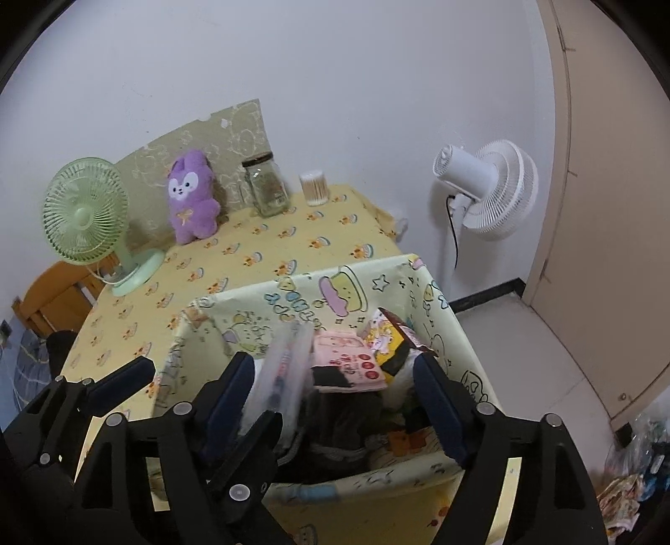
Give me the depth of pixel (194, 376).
around 16.9cm
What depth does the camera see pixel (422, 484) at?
around 8.0cm
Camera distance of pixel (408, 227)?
around 79.1cm
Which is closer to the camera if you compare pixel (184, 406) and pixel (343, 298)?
pixel (184, 406)
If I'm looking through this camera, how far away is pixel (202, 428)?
around 6.4cm
